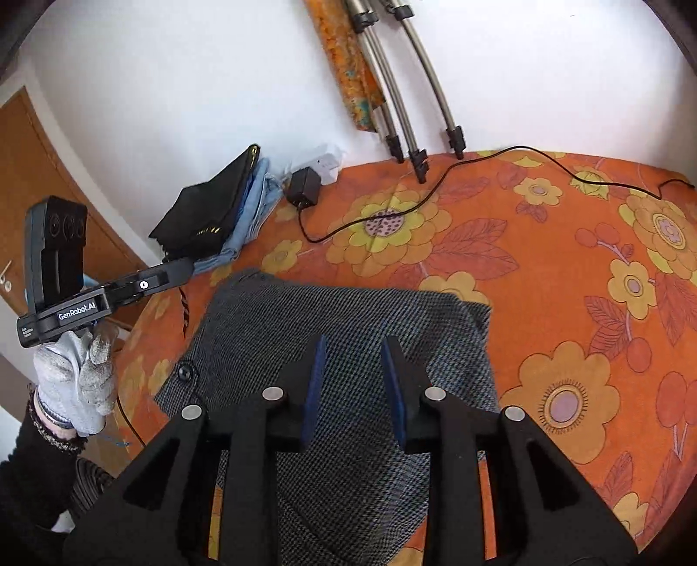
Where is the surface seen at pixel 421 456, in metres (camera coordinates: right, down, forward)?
(0.041, 0.103, 0.125)

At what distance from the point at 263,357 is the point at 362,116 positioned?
1.267ft

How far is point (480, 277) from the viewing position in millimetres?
241

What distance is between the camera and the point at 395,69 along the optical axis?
32.3 centimetres

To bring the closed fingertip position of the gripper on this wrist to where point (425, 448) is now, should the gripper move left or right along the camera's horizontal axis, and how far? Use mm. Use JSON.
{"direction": "right", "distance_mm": 21}

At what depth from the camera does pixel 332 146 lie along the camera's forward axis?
1.418 ft

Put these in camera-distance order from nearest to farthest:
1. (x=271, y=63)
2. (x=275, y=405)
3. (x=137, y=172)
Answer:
(x=275, y=405), (x=271, y=63), (x=137, y=172)

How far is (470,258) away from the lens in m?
0.261

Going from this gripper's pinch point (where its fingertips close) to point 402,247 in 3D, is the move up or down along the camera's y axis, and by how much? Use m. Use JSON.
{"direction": "up", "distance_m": 0.070}

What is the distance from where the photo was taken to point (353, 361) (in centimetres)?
17.4

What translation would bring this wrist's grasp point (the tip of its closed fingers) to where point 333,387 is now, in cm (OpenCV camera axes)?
(-1.2, 3.9, 4.1)

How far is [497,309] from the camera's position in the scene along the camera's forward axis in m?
0.213

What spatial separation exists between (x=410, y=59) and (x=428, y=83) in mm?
49

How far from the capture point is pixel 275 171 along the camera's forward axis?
0.579 m

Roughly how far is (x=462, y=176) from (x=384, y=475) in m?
0.380

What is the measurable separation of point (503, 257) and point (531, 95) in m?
0.281

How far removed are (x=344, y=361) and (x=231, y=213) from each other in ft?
1.157

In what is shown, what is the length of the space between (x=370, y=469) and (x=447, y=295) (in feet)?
0.429

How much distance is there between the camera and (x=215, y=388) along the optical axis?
0.187 metres

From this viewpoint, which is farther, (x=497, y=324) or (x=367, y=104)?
(x=367, y=104)

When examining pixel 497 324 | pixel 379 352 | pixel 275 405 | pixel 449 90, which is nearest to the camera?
pixel 275 405

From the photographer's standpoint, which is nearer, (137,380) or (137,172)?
(137,380)

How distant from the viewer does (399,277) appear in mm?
283

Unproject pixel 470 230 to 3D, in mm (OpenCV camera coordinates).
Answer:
(139, -52, 285)

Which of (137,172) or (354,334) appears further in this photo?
(137,172)

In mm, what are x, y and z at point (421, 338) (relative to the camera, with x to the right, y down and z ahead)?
(47, 41, 169)

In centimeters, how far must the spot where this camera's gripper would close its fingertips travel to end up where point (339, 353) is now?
5.5
